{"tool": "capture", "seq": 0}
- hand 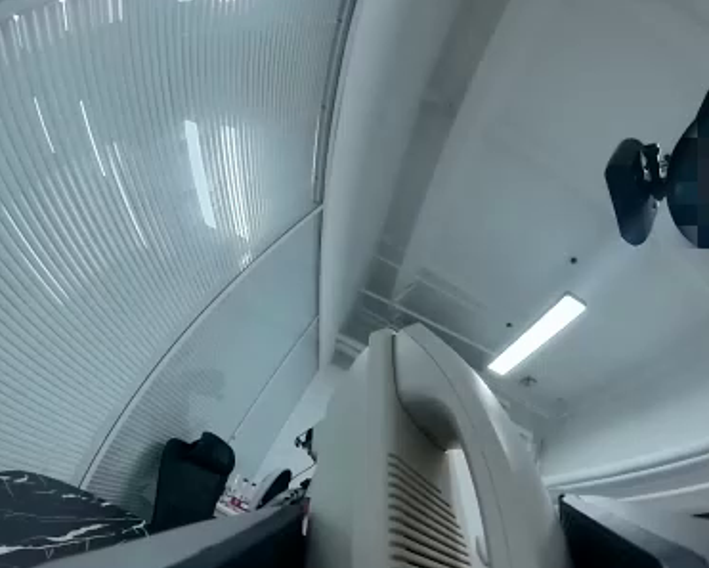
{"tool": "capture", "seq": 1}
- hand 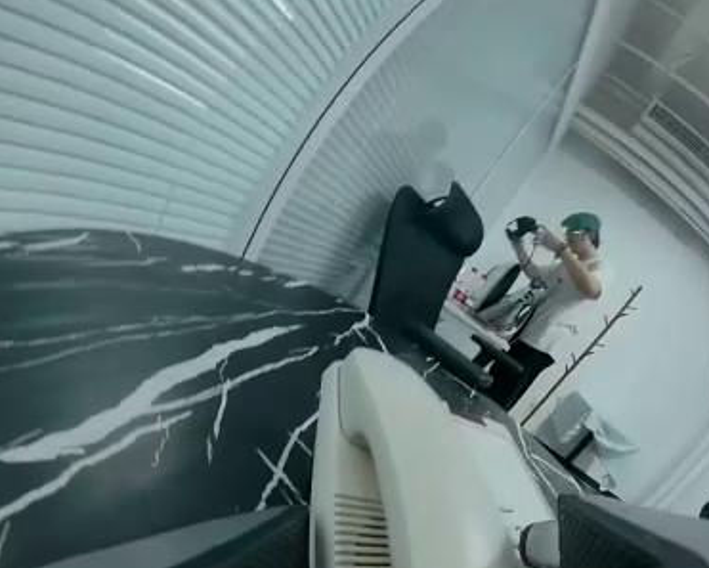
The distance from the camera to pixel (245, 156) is 0.5 m.
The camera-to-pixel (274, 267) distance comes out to 0.7 m.
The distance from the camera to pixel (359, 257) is 0.9 m.
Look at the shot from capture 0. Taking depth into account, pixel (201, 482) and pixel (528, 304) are 2.9 m apart.
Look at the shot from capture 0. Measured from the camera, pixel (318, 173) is 1.5 m away.
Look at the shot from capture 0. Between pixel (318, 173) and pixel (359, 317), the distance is 2.4 m.
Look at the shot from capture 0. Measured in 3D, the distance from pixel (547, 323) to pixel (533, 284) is 0.6 m.
